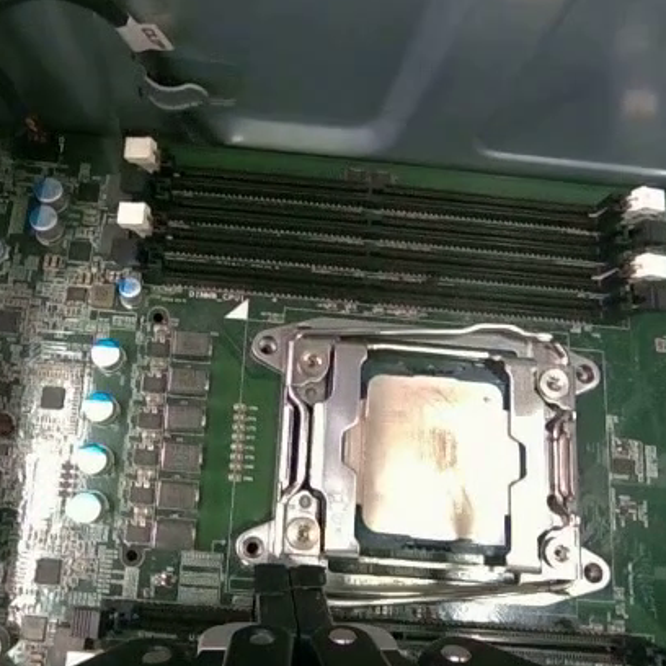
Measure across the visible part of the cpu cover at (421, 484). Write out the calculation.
Actual span ≈ 7.5 cm
Edge pixels: (421, 328), (421, 603)
Span in the image = 603 − 328 = 275 px
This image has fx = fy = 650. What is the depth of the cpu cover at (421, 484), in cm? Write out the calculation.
Distance from the camera = focal length × actual span ÷ span in the image = 650 × 7.5 ÷ 275 = 17.7 cm
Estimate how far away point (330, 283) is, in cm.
19.1
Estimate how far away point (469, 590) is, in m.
0.173
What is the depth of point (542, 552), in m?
0.172
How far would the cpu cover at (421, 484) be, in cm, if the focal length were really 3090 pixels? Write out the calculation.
Distance from the camera = focal length × actual span ÷ span in the image = 3090 × 7.5 ÷ 275 = 84.3 cm
